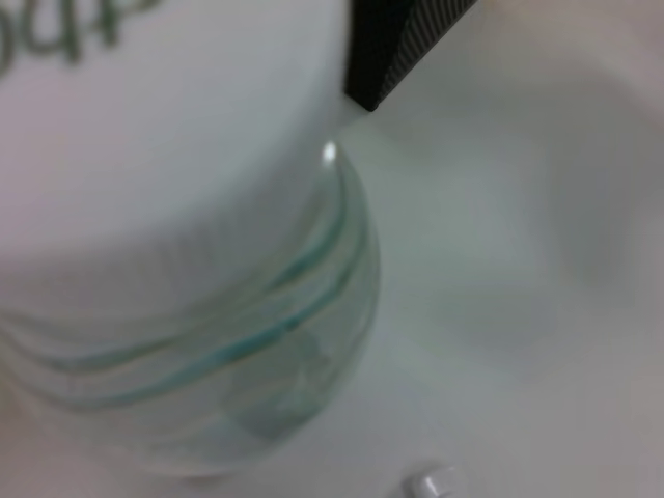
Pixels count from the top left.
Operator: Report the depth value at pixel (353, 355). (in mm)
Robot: Looks like 208 mm.
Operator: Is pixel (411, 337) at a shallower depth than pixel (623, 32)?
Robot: Yes.
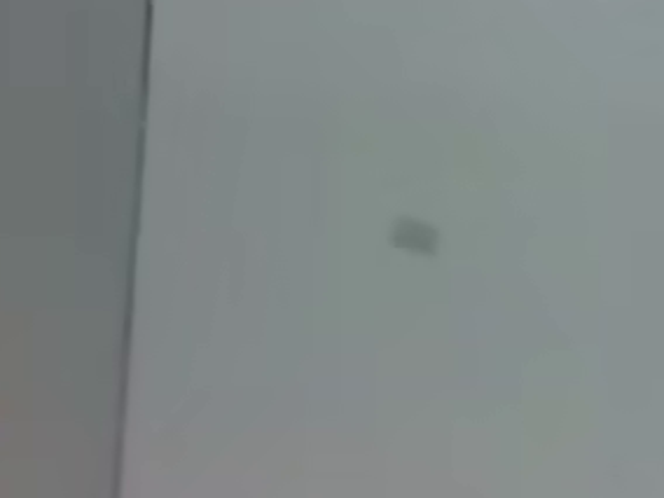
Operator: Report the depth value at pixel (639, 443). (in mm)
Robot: Looks like 893 mm.
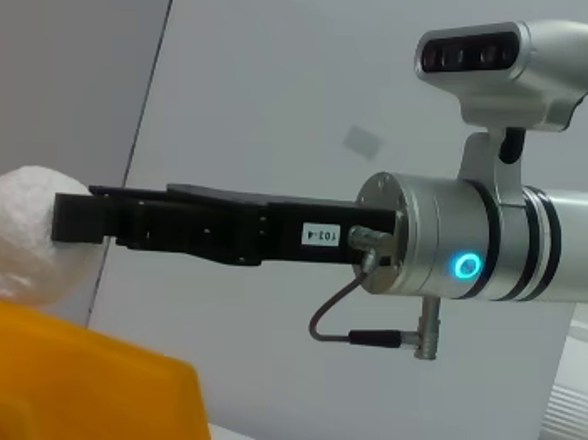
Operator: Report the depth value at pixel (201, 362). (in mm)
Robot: Looks like 881 mm.
